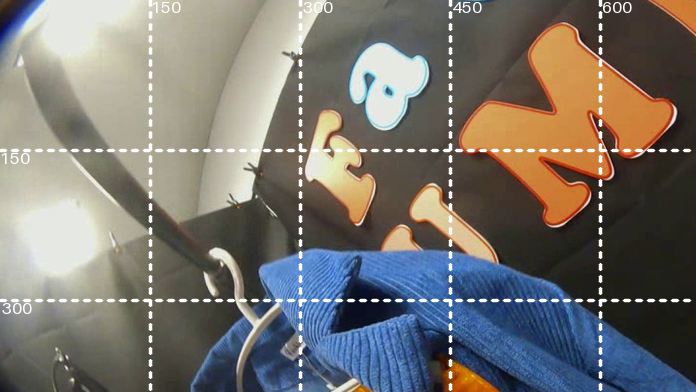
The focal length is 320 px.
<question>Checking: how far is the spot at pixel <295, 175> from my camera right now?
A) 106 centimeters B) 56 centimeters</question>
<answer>A</answer>
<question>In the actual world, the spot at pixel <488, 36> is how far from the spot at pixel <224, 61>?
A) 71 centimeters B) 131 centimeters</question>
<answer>B</answer>
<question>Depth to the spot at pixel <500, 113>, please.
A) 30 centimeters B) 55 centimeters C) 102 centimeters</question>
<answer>B</answer>
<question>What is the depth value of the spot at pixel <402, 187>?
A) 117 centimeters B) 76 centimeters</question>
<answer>B</answer>
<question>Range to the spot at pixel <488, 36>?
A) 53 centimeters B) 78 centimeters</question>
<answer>A</answer>
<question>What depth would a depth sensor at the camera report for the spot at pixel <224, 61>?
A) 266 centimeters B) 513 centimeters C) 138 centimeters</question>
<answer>C</answer>
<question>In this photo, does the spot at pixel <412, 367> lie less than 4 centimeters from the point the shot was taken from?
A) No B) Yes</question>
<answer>A</answer>
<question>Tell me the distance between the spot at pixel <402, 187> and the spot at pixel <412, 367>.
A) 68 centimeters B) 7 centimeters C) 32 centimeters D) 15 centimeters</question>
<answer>A</answer>
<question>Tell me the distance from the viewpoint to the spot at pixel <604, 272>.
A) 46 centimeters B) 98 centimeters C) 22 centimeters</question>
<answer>A</answer>
